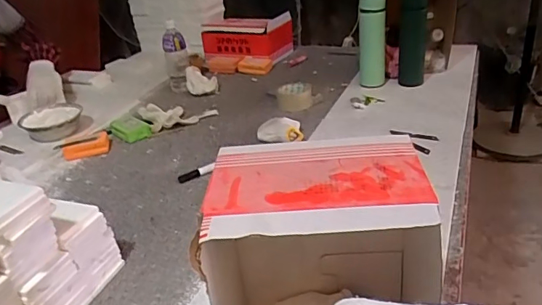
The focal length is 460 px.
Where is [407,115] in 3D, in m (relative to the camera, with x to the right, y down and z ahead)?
(0.309, -0.085, 1.043)

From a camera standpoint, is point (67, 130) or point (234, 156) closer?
point (234, 156)

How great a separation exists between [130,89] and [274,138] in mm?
668

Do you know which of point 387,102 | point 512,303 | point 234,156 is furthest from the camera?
point 512,303

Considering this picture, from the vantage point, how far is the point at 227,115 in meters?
1.167

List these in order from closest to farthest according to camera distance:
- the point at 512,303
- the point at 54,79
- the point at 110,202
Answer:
the point at 110,202 < the point at 54,79 < the point at 512,303

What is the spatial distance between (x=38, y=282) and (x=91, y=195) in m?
0.361

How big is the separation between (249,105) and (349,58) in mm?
472

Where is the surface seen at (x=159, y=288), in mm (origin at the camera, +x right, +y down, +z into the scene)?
(-160, 195, 658)

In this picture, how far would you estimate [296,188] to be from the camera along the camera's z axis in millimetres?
383

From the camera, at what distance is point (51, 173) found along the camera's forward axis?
100.5cm

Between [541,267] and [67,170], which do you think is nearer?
[67,170]

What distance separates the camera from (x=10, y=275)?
0.549m

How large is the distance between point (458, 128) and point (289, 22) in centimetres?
75.4

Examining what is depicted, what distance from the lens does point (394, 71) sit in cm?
126.5

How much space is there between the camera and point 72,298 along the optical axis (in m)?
0.622

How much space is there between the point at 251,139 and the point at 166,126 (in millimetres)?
211

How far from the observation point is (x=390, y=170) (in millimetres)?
387

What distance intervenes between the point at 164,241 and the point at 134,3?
1264 millimetres

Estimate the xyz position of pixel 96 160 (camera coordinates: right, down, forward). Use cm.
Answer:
(-39.0, 1.9, 103.2)

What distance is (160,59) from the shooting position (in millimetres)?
1632

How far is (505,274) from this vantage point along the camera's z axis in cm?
169.8
